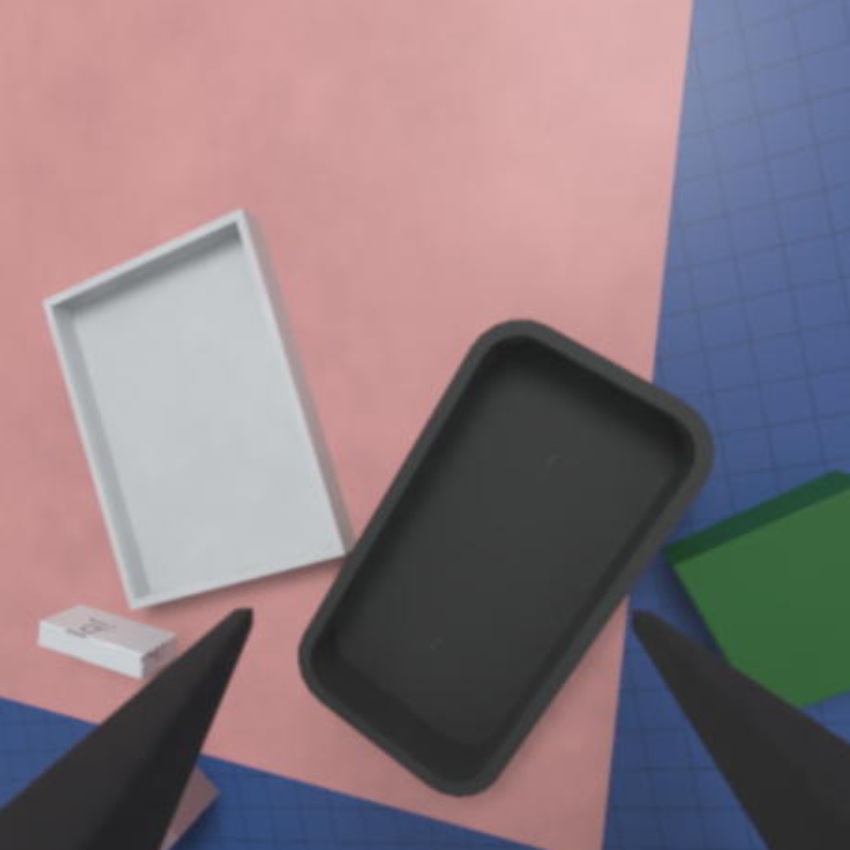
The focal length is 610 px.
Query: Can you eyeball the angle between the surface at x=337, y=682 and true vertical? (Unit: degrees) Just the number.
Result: 0
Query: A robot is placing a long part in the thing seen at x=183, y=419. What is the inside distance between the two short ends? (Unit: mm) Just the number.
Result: 131
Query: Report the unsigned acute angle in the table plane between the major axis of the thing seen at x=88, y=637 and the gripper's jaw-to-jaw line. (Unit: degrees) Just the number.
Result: 8
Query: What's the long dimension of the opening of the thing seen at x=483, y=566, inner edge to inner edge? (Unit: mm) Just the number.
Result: 144
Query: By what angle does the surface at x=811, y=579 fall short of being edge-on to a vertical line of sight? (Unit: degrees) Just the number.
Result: 90
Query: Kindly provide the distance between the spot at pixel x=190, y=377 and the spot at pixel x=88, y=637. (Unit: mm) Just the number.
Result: 117
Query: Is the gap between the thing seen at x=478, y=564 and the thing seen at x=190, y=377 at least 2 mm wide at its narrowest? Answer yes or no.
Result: Yes
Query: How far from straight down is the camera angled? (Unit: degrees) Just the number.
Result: 15
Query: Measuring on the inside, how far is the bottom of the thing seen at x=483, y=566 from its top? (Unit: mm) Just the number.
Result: 23
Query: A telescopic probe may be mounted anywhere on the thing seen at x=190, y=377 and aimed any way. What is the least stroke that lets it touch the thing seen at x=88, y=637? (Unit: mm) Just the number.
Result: 12
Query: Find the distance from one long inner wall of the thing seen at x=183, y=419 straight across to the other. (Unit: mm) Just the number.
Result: 96
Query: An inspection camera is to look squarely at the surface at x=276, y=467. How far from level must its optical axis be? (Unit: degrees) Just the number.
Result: 90
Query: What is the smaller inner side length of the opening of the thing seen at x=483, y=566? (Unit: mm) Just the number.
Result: 72
